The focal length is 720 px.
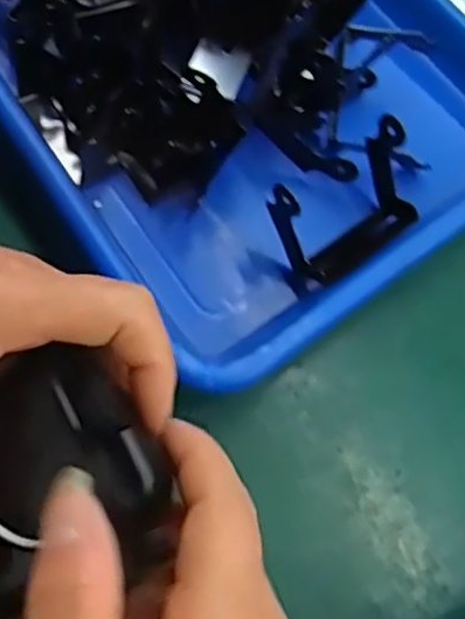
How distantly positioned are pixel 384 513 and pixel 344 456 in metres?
0.027

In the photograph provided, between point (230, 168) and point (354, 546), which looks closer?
point (354, 546)

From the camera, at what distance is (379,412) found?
13.17 inches

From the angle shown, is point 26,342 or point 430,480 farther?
point 430,480

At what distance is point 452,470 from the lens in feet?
1.103

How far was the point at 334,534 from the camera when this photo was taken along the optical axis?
31.1 cm

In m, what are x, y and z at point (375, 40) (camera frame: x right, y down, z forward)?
(0.070, -0.132, 0.340)

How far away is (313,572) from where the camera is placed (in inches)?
12.09

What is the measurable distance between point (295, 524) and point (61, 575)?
0.144 m

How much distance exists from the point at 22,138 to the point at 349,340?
0.578 feet

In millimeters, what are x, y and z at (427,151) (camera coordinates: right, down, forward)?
(103, -84, 375)

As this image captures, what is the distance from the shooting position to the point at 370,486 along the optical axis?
32.0cm

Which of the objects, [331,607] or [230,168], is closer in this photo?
[331,607]

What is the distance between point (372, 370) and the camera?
1.114 feet

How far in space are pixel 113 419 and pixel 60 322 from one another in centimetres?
3.3

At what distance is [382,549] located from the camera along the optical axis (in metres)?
0.312

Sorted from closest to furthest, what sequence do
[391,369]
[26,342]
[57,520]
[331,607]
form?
[57,520] < [26,342] < [331,607] < [391,369]

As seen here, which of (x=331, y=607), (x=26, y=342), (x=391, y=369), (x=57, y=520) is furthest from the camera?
(x=391, y=369)

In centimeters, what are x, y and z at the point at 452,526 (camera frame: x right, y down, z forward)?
(9.2, 8.9, 32.4)

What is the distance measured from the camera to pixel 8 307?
0.682 ft

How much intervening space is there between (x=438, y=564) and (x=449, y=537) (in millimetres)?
12

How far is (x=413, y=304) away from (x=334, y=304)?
60mm

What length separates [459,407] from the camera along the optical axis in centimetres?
34.9
